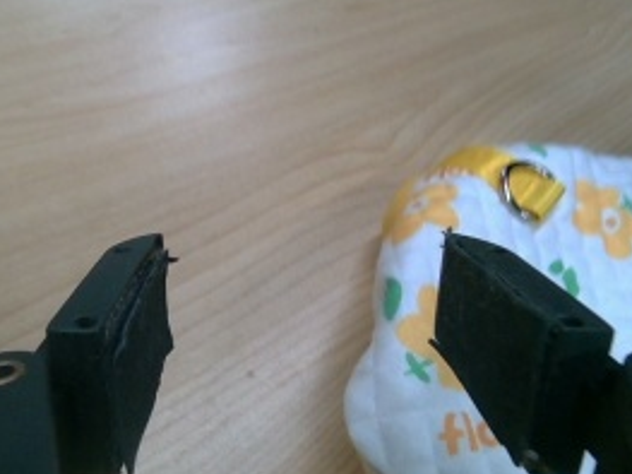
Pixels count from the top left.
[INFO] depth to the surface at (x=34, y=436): 5 centimeters
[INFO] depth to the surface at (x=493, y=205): 18 centimeters
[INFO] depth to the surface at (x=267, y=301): 20 centimeters
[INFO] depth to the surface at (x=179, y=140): 24 centimeters
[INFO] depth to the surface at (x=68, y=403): 7 centimeters
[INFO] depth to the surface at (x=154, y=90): 26 centimeters
